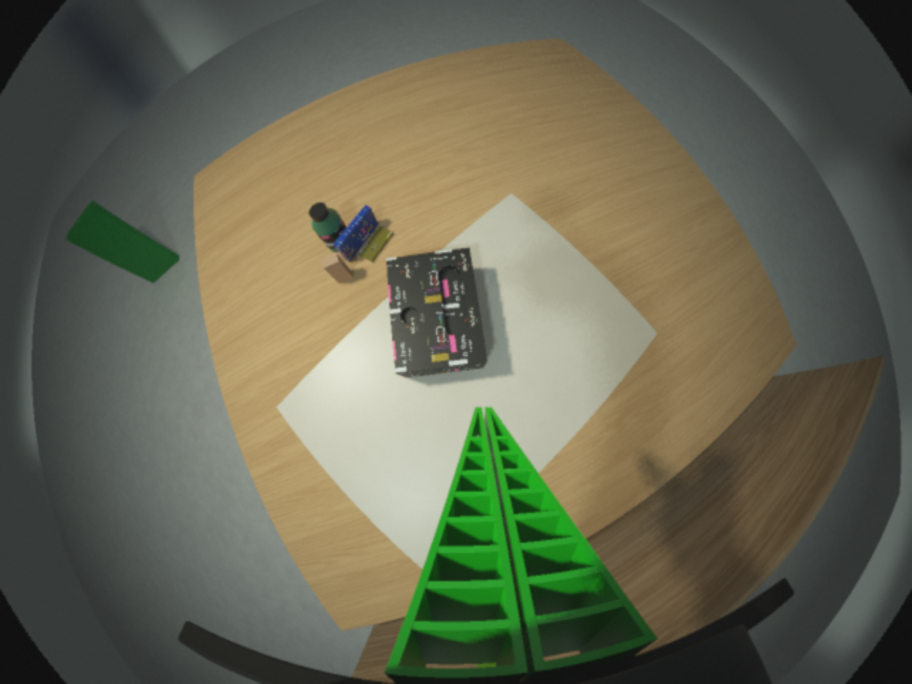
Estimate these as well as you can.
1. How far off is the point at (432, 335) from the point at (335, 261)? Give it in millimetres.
189
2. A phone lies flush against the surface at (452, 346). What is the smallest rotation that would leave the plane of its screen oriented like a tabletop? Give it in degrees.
0
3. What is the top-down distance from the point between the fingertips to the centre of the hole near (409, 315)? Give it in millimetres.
142
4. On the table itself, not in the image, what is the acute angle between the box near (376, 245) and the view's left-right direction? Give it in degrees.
59
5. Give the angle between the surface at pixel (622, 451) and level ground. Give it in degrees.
0
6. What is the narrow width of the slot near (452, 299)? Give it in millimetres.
29
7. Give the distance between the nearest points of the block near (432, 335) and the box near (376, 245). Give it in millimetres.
52
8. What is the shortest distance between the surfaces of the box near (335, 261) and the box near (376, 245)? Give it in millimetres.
29
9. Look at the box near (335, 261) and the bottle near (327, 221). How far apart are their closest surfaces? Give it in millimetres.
40
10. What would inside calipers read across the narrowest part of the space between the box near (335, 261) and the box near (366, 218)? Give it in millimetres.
12
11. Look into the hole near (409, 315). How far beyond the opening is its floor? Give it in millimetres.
10
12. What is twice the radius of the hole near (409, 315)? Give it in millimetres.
24
